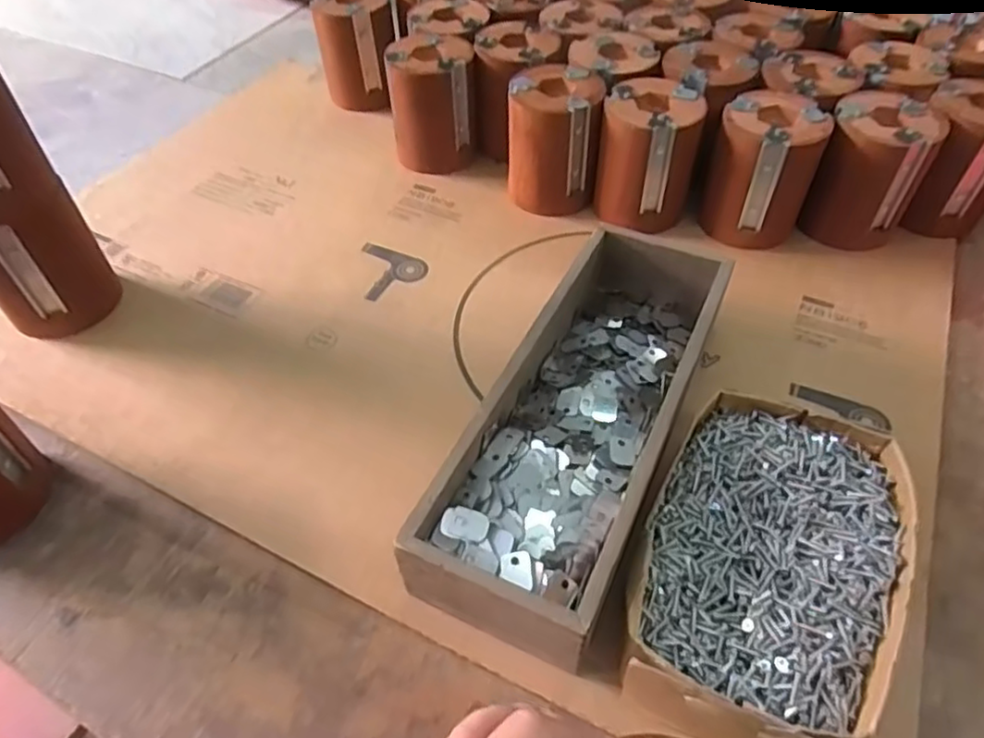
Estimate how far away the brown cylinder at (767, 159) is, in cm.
53.2
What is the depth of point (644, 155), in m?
0.511
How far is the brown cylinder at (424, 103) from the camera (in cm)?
61.0
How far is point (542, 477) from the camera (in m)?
0.368
